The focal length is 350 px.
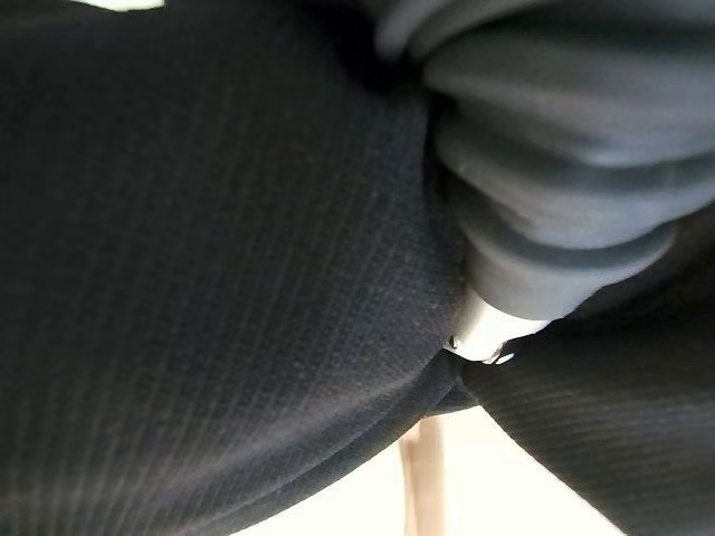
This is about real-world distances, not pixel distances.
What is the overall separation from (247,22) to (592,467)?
0.109m

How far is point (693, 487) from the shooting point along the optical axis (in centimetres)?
6.3

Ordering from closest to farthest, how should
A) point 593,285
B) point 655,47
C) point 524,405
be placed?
1. point 655,47
2. point 593,285
3. point 524,405

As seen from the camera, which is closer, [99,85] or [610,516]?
[99,85]

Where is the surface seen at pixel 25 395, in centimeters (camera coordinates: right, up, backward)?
(-4.6, -1.5, -4.6)

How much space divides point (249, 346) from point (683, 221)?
8.6 cm

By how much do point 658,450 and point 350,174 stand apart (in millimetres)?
81

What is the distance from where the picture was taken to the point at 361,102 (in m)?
0.060

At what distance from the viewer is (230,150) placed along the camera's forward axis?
2.08 inches

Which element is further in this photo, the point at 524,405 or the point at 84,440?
the point at 524,405

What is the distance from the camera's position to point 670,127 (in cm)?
4.4

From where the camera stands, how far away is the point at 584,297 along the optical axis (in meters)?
0.068

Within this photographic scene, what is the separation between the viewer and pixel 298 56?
5.5 cm

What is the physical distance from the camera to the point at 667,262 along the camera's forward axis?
0.074m

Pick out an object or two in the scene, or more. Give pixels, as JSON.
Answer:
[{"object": "cloth", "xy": [201, 280]}]

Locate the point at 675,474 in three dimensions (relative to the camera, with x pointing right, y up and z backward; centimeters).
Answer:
(6.0, -3.6, -6.6)

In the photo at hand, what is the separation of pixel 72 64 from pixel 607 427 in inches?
4.43

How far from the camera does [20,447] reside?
47 millimetres
